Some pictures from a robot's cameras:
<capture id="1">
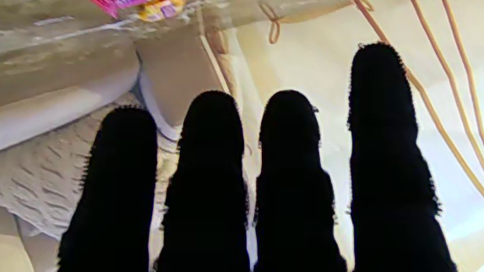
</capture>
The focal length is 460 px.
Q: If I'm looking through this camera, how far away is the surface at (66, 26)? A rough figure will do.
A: Seen from the camera, the surface at (66, 26) lies at a depth of 34 centimeters.
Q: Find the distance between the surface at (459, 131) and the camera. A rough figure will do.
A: Seen from the camera, the surface at (459, 131) lies at a depth of 69 centimeters.
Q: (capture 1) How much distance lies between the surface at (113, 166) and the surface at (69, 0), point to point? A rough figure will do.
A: The surface at (113, 166) and the surface at (69, 0) are 21 centimeters apart.
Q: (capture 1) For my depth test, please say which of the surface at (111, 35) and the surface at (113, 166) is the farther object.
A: For the surface at (111, 35) versus the surface at (113, 166), the deeper object is the surface at (111, 35).
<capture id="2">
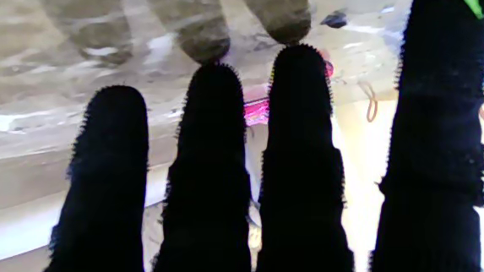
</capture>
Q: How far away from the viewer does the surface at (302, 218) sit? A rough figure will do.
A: The estimated depth of the surface at (302, 218) from the camera is 10 centimeters.
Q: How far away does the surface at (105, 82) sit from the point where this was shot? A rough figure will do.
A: The distance between the lens and the surface at (105, 82) is 13 centimeters.
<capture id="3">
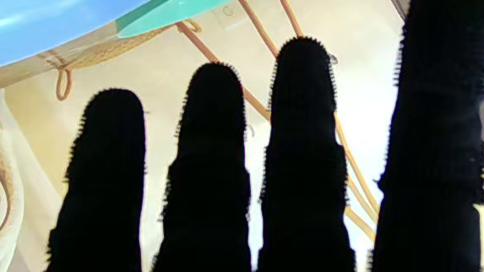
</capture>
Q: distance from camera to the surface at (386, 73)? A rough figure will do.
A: From the viewpoint of this photo, the surface at (386, 73) is 74 centimeters away.
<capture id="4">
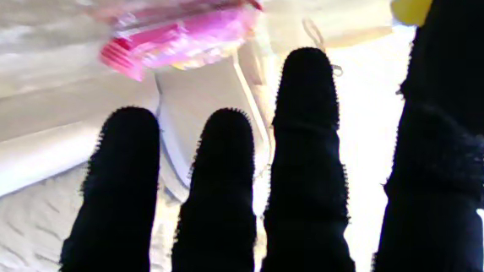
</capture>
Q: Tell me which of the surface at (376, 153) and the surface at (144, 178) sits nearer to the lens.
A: In the depth comparison of the surface at (376, 153) and the surface at (144, 178), the closer one is the surface at (144, 178).
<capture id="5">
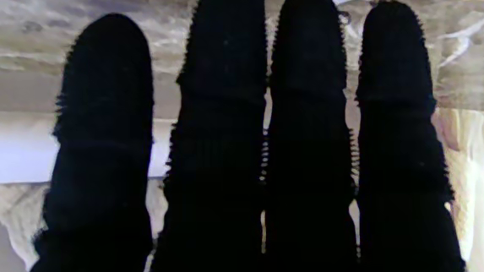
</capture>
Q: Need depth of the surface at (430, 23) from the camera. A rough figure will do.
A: The depth at the surface at (430, 23) is 19 centimeters.
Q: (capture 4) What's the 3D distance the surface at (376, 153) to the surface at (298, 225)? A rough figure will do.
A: The distance separating the surface at (376, 153) and the surface at (298, 225) is roughly 42 centimeters.
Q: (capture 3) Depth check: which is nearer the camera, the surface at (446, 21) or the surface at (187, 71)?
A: Of the surface at (446, 21) and the surface at (187, 71), nearest the camera position is the surface at (446, 21).
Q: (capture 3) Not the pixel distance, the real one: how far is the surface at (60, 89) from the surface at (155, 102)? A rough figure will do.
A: The distance of the surface at (60, 89) from the surface at (155, 102) is about 10 centimeters.
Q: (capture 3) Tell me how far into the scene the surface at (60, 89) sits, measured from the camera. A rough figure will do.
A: From where the picture was taken, the surface at (60, 89) is about 49 centimeters away.
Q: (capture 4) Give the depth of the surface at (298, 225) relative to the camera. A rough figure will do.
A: The surface at (298, 225) is at a depth of 12 centimeters.
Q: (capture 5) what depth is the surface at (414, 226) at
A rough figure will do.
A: Along the camera's viewing axis, the surface at (414, 226) is 10 centimeters out.
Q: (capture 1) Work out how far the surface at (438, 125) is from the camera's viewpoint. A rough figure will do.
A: Measured from the camera, the surface at (438, 125) is 68 centimeters away.
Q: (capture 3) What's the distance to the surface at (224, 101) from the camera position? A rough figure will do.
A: The z-distance from the camera to the surface at (224, 101) is 13 centimeters.
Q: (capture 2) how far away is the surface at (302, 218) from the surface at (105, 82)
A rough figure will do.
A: In the real scene, the surface at (105, 82) and the surface at (302, 218) are separated by 7 centimeters, point to point.
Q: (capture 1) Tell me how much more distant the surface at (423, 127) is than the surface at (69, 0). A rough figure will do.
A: The depth offset of the surface at (423, 127) relative to the surface at (69, 0) is 38 centimeters.
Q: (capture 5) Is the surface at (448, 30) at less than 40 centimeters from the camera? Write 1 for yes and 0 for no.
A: 1
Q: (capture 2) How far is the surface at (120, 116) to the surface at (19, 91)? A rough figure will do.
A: Measured point to point, the surface at (120, 116) and the surface at (19, 91) are 3 centimeters apart.
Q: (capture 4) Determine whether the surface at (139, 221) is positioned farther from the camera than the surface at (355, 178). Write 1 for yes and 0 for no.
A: 0
